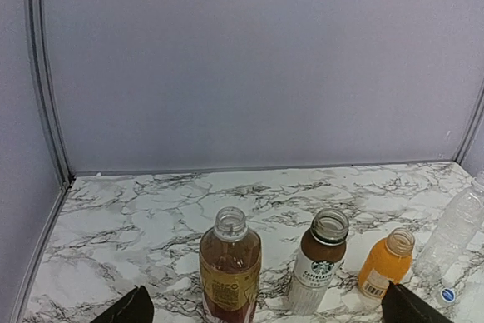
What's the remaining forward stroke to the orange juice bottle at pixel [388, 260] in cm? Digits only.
18.8
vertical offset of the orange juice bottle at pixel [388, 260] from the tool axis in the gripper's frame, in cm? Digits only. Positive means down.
17.6
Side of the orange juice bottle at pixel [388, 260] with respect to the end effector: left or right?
right
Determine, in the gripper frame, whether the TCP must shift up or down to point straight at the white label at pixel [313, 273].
down
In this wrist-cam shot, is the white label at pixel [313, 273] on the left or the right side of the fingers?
right
